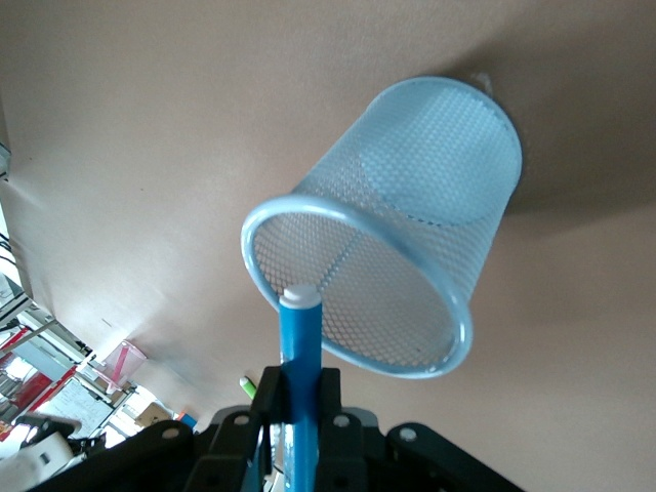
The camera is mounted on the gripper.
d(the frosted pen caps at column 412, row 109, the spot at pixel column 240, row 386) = Not in this picture
